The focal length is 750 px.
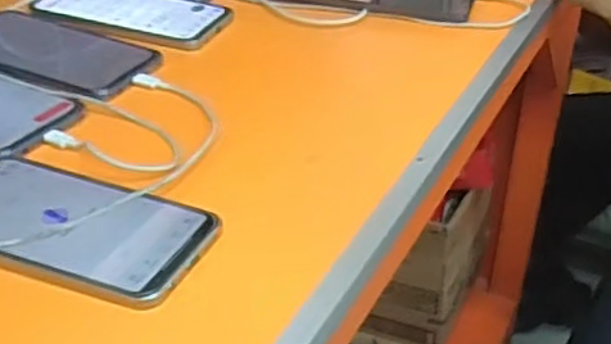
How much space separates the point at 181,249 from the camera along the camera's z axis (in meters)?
0.49

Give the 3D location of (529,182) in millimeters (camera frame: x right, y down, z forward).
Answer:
(357, 19, 1162)

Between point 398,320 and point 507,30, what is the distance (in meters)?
0.59

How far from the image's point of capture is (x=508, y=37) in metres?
0.70

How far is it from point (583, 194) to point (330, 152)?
94.9 centimetres

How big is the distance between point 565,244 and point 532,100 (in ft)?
1.45

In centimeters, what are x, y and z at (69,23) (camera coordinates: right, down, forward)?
(-20.6, -13.5, 73.8)

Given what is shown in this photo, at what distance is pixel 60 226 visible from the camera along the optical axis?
0.51 metres

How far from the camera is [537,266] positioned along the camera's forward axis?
4.798 feet

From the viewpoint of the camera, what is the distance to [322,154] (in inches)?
22.93

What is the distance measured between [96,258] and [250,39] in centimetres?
30.0

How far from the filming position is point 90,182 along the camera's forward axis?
54.0 cm

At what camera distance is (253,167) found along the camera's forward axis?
0.56 m

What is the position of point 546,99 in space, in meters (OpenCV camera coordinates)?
(0.364, -0.109, 1.093)

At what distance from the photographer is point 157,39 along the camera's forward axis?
71.6cm

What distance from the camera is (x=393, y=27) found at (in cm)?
73.4
